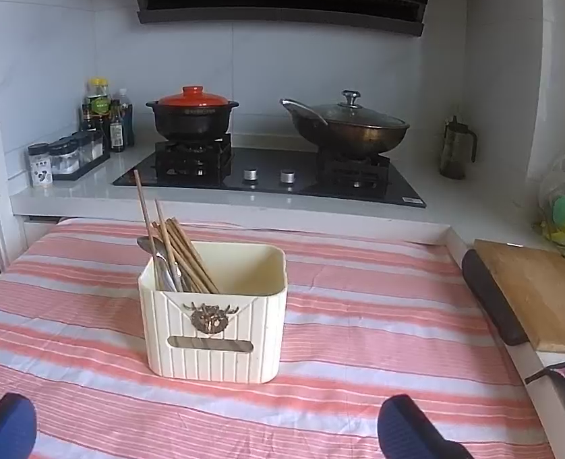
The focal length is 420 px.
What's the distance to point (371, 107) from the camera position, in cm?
Close to 132.9 centimeters.
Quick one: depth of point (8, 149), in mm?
That's 835 millimeters.
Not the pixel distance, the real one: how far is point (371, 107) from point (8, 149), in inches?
They're about 43.1 inches apart.
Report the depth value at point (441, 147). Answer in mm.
Roughly 1357 millimeters.
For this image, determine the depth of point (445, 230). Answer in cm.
That's 85.8 centimeters.
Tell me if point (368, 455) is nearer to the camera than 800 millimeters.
yes
